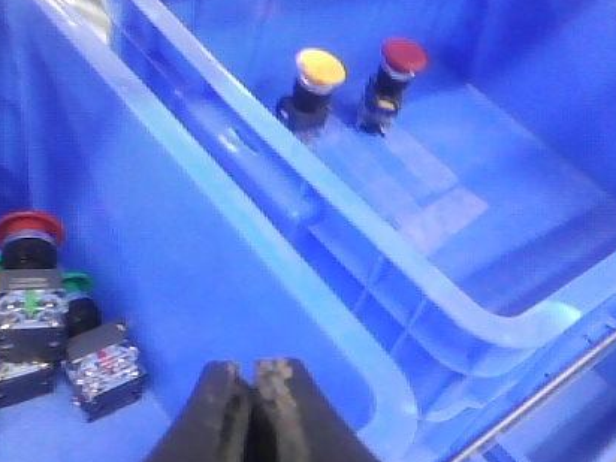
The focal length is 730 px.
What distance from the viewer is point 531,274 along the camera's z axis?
0.572 metres

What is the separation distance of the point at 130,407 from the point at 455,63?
512mm

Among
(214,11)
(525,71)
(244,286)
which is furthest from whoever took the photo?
(525,71)

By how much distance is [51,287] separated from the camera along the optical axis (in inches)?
14.47

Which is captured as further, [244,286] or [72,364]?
[72,364]

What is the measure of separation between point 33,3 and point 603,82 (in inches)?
19.14

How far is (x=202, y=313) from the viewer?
1.107 feet

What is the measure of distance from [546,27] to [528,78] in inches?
1.90

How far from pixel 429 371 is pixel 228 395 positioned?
0.242 m

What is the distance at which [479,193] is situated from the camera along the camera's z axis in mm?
624

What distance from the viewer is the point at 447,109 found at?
27.90 inches

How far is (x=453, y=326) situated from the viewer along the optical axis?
30.3cm

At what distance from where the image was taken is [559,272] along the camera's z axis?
22.87 inches

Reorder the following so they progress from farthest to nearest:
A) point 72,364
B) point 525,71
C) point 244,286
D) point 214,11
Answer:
point 525,71, point 214,11, point 72,364, point 244,286

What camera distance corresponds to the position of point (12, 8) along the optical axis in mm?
385

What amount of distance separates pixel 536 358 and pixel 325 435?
0.298 meters

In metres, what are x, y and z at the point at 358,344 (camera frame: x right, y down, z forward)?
(0.018, 0.041, 0.270)

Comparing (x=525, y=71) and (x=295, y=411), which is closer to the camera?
(x=295, y=411)

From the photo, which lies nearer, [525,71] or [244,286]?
[244,286]

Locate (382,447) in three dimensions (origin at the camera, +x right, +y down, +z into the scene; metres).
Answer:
(0.024, 0.072, 0.246)

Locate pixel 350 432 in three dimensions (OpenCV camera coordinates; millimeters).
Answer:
(5, 24, 88)

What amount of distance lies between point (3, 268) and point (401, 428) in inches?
9.11

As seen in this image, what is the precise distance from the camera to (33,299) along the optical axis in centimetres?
36.1
